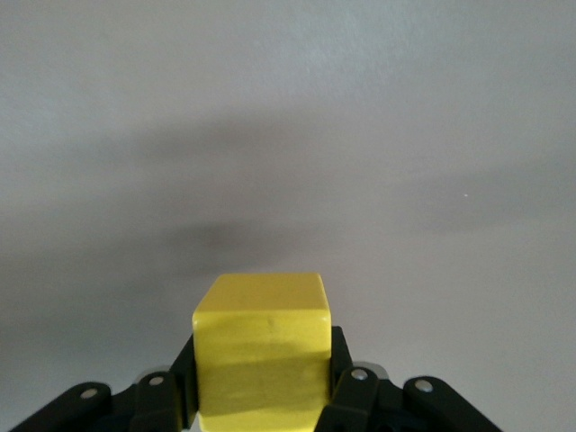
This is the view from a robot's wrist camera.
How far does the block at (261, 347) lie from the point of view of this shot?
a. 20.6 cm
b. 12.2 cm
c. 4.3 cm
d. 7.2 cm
b. 12.2 cm
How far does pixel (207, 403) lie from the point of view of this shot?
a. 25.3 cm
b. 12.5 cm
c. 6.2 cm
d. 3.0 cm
b. 12.5 cm
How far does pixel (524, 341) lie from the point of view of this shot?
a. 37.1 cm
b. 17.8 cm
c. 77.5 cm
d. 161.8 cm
a. 37.1 cm
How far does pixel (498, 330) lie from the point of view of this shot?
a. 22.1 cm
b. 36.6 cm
b. 36.6 cm
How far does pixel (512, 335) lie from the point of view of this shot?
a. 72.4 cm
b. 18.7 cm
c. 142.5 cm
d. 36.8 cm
d. 36.8 cm
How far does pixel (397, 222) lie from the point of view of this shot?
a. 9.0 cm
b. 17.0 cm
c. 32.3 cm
c. 32.3 cm
